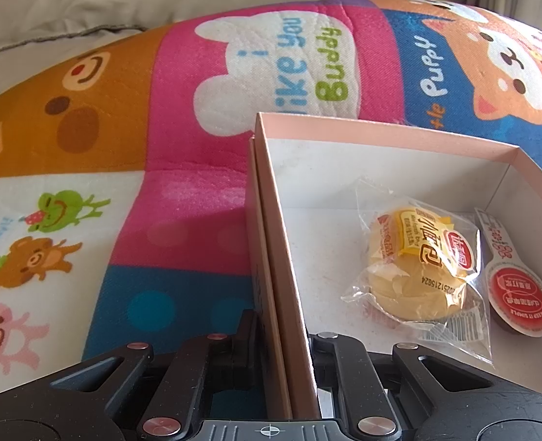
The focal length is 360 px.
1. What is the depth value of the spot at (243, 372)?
9.3 cm.
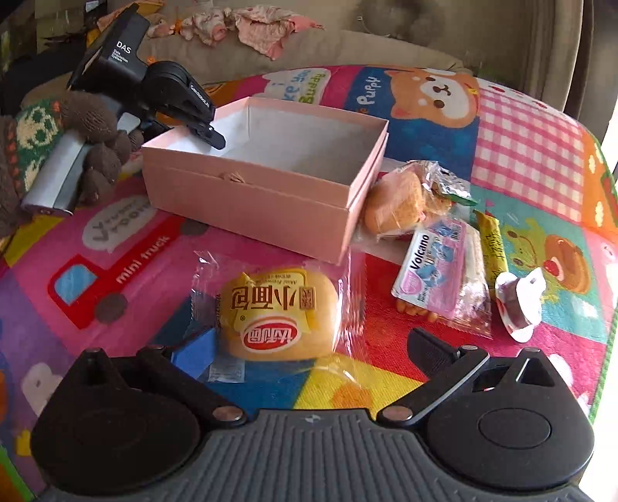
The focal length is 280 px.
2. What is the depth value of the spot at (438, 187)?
27.7 cm.
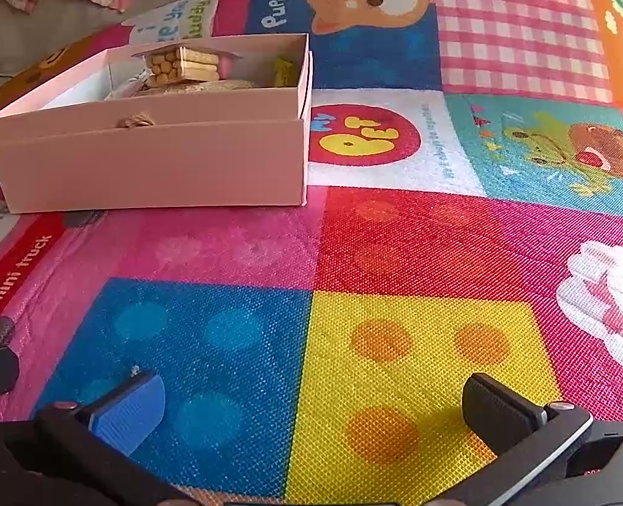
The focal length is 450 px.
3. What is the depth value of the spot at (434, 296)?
19.6 cm.
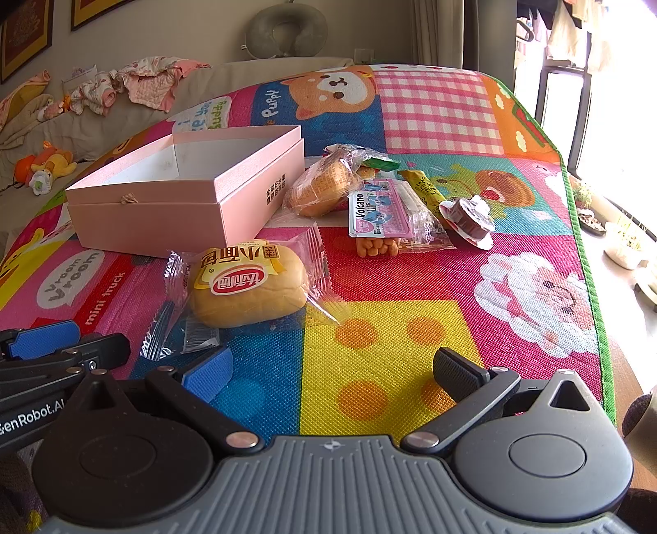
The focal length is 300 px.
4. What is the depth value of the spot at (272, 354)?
16.0 cm.
